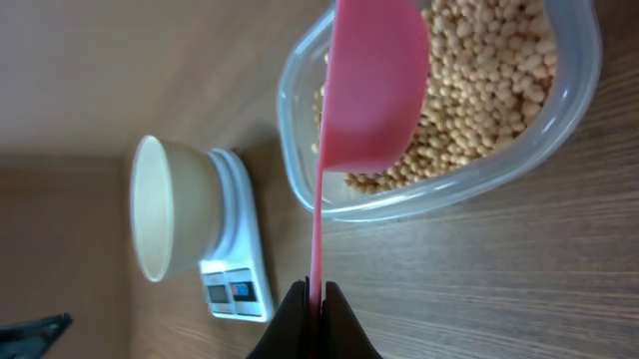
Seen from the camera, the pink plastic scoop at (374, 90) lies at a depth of 3.8 inches.
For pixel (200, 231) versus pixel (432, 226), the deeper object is pixel (200, 231).
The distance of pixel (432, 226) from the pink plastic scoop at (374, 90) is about 5.7 inches.
